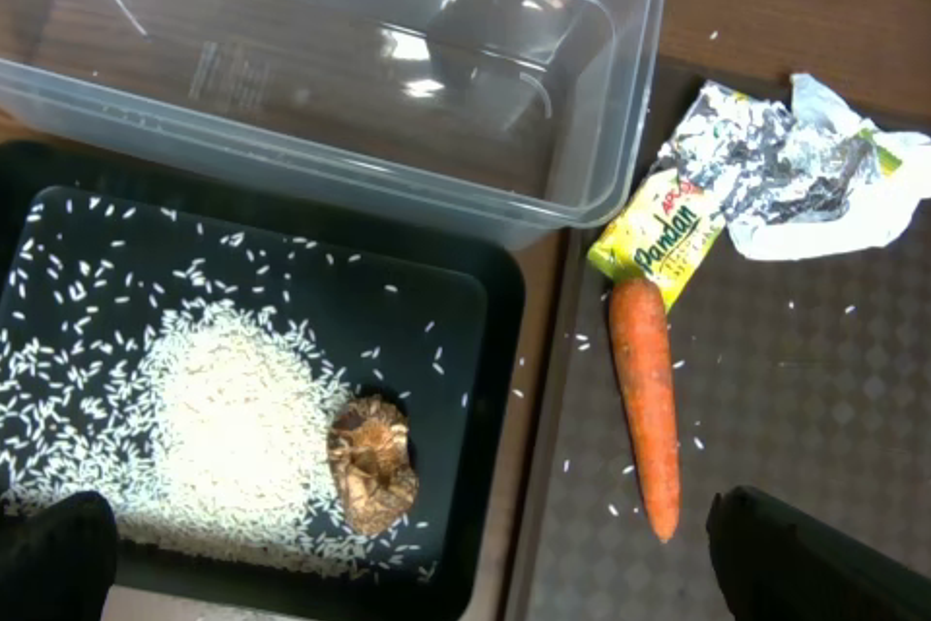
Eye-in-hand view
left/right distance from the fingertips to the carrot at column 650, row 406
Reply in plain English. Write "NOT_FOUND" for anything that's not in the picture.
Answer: 12.0 cm to the right or so.
